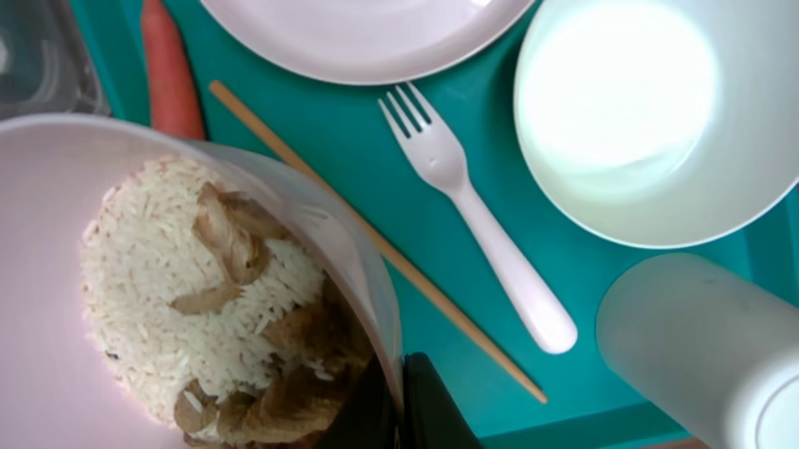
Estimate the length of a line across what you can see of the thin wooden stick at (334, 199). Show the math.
True span ≈ 24.7 cm
Edges: (211, 82), (546, 401)
Apparent span = √((546 − 211)² + (401 − 82)²) = 463 px
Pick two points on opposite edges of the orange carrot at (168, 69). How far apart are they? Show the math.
True span ≈ 2.0 cm
Edges: (147, 72), (189, 68)
Apparent span = √((189 − 147)² + (72 − 68)²) = 42 px
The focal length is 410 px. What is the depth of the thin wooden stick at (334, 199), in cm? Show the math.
Depth = focal length × true span / apparent span = 410 × 24.7 / 463 = 21.9 cm
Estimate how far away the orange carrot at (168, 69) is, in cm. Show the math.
Depth = focal length × true span / apparent span = 410 × 2.0 / 42 = 19.5 cm
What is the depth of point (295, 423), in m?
0.104
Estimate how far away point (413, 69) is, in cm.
18.7
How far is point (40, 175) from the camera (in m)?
0.090
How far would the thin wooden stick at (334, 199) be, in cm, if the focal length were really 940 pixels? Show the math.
Depth = focal length × true span / apparent span = 940 × 24.7 / 463 = 50.1 cm
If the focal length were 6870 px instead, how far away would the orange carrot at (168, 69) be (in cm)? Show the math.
Depth = focal length × true span / apparent span = 6870 × 2.0 / 42 = 327.1 cm
